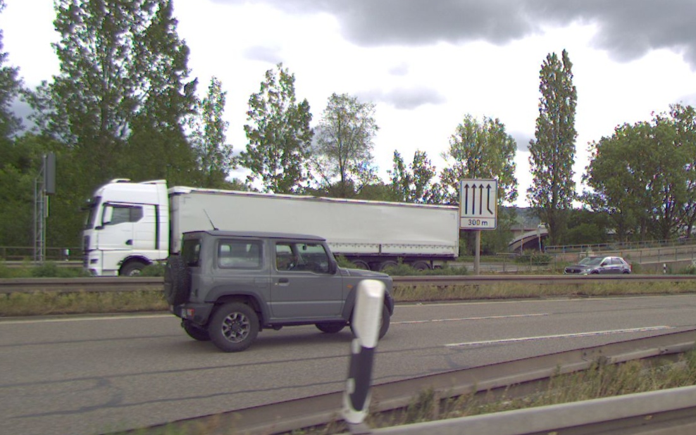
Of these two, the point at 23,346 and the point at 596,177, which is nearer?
the point at 23,346

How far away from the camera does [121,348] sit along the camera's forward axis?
27.5 ft

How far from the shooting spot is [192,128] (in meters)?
46.8

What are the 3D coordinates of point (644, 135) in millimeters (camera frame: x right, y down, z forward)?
(30799, -8283, 62085)

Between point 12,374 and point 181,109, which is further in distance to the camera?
point 181,109

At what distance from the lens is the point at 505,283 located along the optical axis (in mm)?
20115

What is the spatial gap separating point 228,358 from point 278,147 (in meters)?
43.4

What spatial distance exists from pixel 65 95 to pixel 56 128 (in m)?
2.67

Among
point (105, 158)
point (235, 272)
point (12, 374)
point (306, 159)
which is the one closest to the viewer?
point (12, 374)

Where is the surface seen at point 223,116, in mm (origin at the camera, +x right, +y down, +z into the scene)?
(-8687, -6862, 46505)

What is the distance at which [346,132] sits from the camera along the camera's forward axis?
48.1m

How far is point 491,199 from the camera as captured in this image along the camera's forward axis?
2028 centimetres

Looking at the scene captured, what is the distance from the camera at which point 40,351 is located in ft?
29.7

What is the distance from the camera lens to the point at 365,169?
48294 mm

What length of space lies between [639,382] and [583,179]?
217ft

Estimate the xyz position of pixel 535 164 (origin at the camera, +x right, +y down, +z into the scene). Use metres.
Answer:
(18.99, -5.16, 61.58)

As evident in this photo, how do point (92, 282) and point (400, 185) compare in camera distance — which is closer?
point (92, 282)

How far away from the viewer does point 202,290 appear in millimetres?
8957

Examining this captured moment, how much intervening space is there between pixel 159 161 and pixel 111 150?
3.20 meters

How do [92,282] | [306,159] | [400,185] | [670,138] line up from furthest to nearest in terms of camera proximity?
[670,138] > [400,185] > [306,159] > [92,282]

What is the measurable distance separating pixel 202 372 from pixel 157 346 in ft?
7.16

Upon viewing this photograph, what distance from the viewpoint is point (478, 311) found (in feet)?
48.3

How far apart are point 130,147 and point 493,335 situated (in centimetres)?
3672
